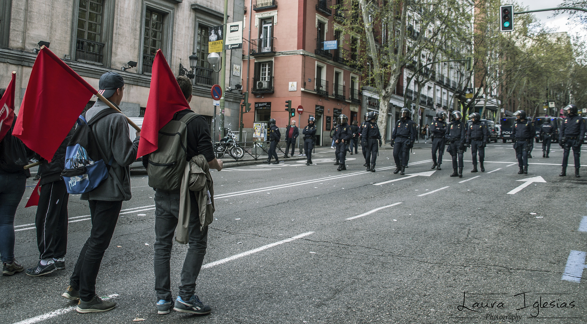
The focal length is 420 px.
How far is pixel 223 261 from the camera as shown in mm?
4309

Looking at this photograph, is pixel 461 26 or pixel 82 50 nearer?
pixel 82 50

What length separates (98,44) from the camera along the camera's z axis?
18953mm

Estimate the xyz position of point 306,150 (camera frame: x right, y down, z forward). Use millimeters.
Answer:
(541, -470, 17297)

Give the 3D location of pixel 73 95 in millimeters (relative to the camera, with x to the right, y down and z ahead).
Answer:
(-1729, -521, 3273)

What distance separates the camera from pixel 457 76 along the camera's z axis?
61531mm

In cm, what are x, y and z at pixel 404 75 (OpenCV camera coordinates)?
(1238, -969, 4659)

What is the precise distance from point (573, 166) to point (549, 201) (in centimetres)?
844

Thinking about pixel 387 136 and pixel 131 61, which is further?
pixel 387 136

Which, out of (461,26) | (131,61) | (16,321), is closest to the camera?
(16,321)

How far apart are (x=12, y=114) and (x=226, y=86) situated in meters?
22.9

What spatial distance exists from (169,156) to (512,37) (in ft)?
150

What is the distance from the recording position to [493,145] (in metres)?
32.8

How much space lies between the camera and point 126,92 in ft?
65.9

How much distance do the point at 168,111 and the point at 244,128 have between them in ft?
108

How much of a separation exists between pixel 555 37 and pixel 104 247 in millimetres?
59379

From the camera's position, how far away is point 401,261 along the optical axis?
4.35 metres

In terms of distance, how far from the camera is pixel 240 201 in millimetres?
7977

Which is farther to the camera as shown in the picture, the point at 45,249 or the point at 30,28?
the point at 30,28

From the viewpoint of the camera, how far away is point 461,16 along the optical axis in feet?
93.3

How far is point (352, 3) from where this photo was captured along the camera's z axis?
106 feet

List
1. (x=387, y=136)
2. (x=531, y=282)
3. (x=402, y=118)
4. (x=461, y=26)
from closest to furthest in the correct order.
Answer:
(x=531, y=282) → (x=402, y=118) → (x=461, y=26) → (x=387, y=136)

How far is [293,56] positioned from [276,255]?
29491 millimetres
